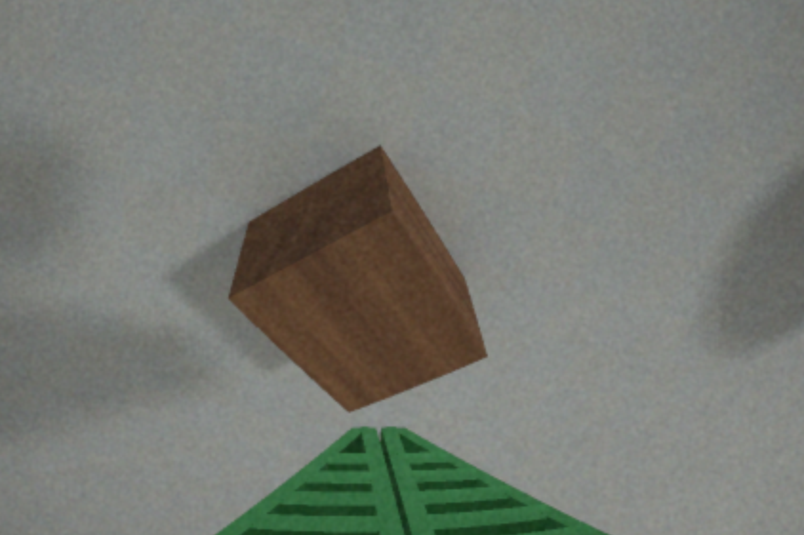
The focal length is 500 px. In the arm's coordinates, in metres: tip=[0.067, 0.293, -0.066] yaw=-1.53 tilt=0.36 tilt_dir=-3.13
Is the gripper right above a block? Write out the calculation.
Block: at (357, 286)
Where the gripper would land: (368, 316)
Error right in the image ≈ -0.003 m
Error up in the image ≈ 0.008 m
Image right, in the arm's axes = (cos(yaw), sin(yaw)) = (cos(-1.53), sin(-1.53)) = (0.041, -0.999)
Image up, in the arm's axes = (-sin(yaw), cos(yaw)) = (0.999, 0.041)
Move = error right * image right + error up * image up = -0.003 * (0.041, -0.999) + 0.008 * (0.999, 0.041) = (0.008, 0.003) m
Goal = tip + move = (0.067, 0.293) + (0.008, 0.003) = (0.075, 0.296) m
Length of the move = sqrt(0.008^2 + 0.003^2) = 0.009 m
Lined up (within 0.02 m)? 0.009 < 0.02, so yes
